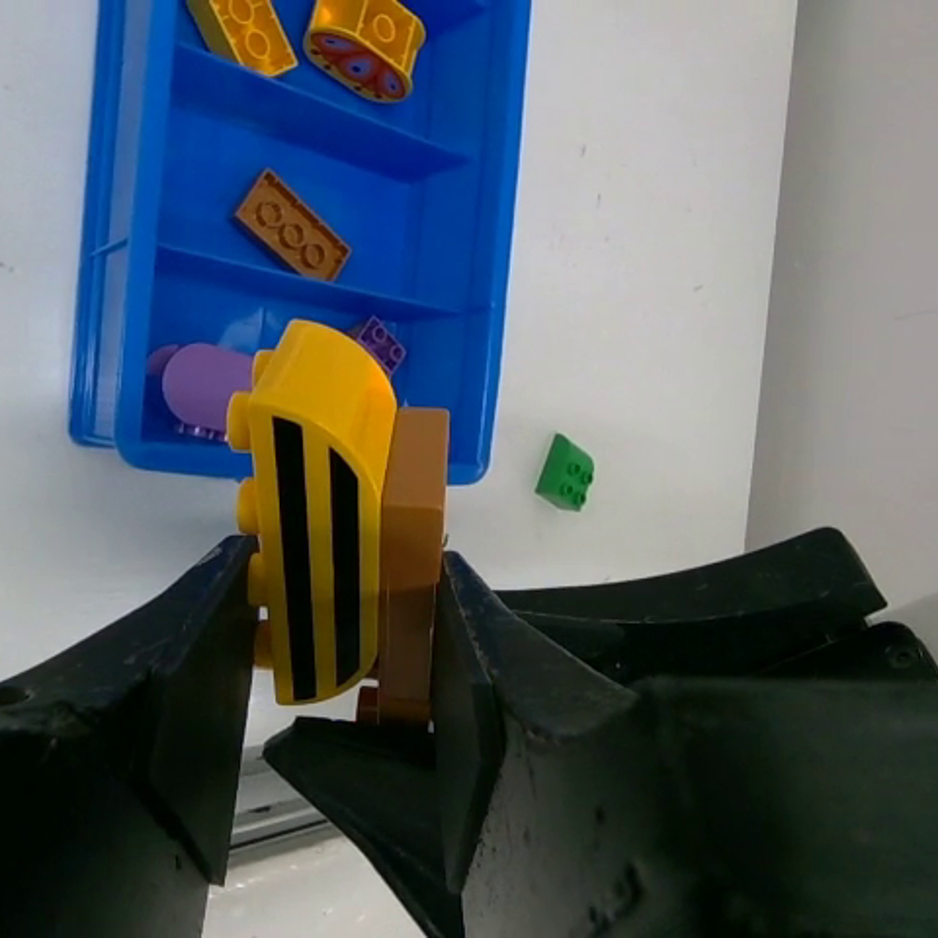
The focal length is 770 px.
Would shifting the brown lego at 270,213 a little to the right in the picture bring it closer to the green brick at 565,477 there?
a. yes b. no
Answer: a. yes
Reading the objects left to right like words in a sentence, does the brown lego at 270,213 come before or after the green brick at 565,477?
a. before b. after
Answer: a. before
